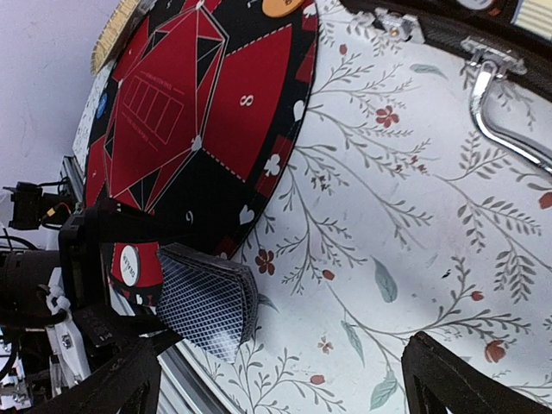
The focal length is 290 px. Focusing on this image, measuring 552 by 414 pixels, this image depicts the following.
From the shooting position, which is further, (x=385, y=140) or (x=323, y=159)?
(x=323, y=159)

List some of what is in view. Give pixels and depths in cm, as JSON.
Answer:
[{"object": "deck", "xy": [207, 302], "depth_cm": 18.6}]

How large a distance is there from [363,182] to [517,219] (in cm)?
8.8

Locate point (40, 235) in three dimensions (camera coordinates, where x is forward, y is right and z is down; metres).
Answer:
(0.593, -0.622, 0.081)

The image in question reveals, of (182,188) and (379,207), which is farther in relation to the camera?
(182,188)

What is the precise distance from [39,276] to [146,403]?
0.426ft

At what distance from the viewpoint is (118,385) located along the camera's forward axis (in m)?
0.067

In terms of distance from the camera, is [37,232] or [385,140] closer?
[385,140]

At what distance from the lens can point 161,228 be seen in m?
0.219

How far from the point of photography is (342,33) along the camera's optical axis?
180 mm

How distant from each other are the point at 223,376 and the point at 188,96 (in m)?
0.264

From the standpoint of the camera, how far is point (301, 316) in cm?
17.6

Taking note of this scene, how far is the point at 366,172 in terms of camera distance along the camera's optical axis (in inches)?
6.40

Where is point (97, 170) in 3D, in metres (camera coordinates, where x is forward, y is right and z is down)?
(0.414, -0.292, -0.056)

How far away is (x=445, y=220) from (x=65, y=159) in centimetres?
77.9

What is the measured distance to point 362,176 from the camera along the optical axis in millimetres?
163

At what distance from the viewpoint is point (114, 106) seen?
1.350 feet

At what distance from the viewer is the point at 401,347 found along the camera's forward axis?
0.137m
